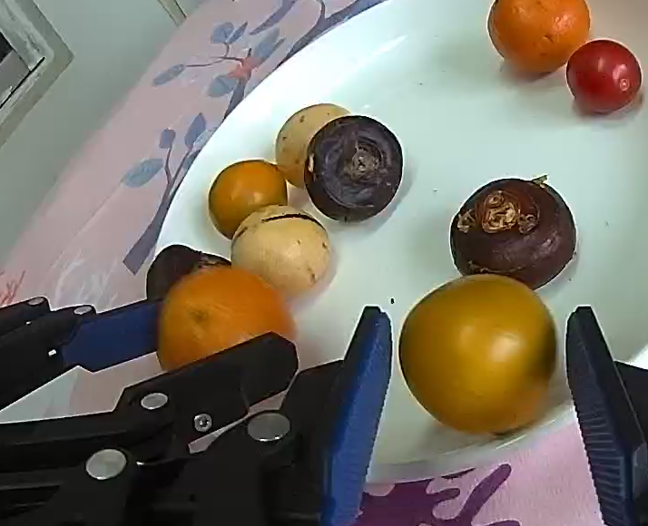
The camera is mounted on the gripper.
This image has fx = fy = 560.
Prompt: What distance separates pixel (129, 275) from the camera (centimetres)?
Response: Approx. 33.1 centimetres.

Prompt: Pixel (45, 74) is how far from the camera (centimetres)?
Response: Approx. 119.5 centimetres.

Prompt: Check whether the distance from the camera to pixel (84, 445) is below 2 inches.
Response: No.

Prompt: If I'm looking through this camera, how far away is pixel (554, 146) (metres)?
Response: Approx. 0.203 metres.

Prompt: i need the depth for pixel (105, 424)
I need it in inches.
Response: Approx. 4.7 inches.

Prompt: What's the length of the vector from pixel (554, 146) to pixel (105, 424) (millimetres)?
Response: Approx. 185 millimetres.

